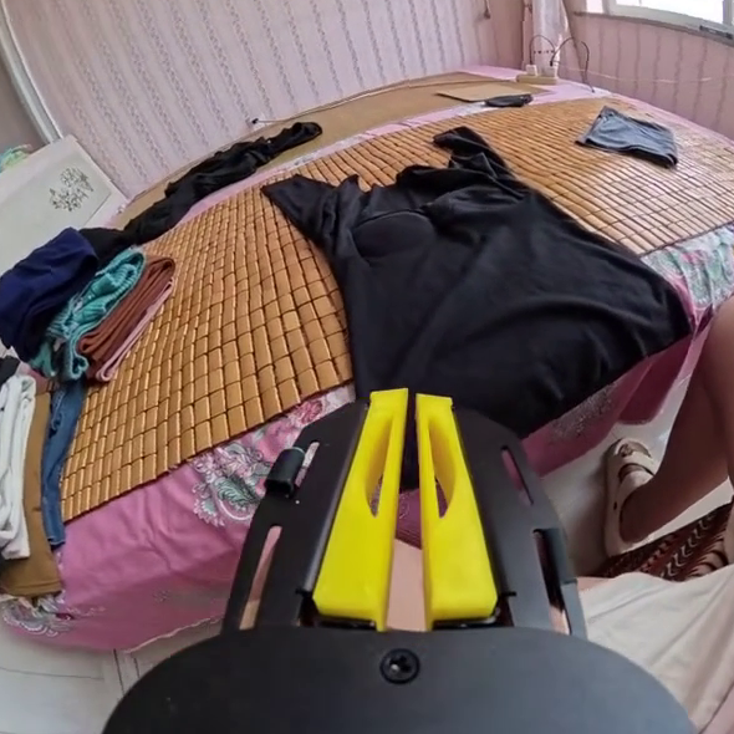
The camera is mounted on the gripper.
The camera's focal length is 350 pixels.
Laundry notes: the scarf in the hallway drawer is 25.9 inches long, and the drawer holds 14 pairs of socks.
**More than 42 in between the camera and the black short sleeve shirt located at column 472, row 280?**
No.

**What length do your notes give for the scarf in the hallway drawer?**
The scarf is 25.9 inches long.

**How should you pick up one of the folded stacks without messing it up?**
Support it from underneath, keeping it level.

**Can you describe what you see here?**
I see a bed with a tiled mat on it, a black top spread out in front of my yellow-tipped gripper, stacks of folded clothes on the left, and part of a person on the right.

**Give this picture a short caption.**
Laundry is being sorted and folded on a bed.

